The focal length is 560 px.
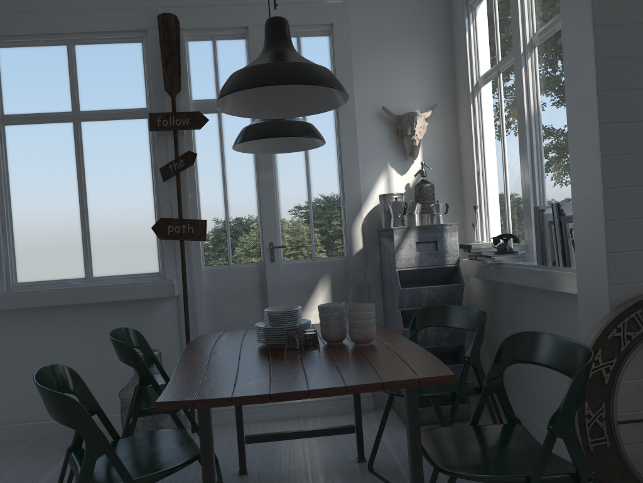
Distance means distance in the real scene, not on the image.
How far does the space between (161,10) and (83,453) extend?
361 centimetres

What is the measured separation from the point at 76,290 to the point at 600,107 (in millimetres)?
3886

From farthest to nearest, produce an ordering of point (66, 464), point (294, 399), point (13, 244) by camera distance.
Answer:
point (13, 244), point (66, 464), point (294, 399)

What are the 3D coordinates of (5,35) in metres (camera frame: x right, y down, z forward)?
(-2.59, -1.77, 4.56)

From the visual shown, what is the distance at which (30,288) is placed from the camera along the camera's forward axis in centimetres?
461

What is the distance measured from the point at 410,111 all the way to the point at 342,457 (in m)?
2.90

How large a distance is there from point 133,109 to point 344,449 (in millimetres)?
3215

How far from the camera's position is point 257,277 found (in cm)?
479

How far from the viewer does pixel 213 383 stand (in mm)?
2220

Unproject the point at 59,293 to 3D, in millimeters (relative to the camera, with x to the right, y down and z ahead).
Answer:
(-2095, 333, 4450)

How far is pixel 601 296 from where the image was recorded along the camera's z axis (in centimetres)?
262

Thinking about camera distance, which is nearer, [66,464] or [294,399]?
[294,399]

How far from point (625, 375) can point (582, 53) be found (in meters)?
1.52

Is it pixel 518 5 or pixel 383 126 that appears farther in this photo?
pixel 383 126

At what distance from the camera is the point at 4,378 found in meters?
4.58

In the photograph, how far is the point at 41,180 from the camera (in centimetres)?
464

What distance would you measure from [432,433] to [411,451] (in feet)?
1.29

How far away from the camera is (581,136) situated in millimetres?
2690

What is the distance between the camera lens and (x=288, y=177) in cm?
483

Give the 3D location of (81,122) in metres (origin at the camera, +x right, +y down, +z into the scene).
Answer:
(-2.01, -1.08, 4.67)

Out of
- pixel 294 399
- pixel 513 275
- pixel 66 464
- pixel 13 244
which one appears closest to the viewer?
pixel 294 399

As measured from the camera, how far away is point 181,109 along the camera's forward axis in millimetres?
4659

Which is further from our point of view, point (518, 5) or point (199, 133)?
point (199, 133)
